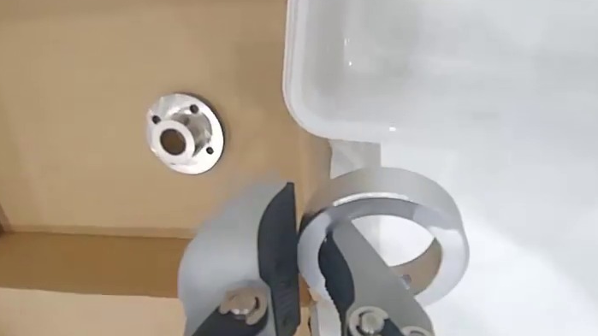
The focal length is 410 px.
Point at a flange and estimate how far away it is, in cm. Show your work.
Location: (186, 133)
Edges: (185, 93), (185, 174)
Size in the image = 174 − 93 = 81 px
Actual size ≈ 5.6 cm
Distance from the camera = focal length × actual size ÷ size in the image = 410 × 5.6 ÷ 81 = 28.3 cm
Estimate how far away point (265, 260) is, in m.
0.11
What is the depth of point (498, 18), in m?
0.22
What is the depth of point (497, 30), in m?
0.23
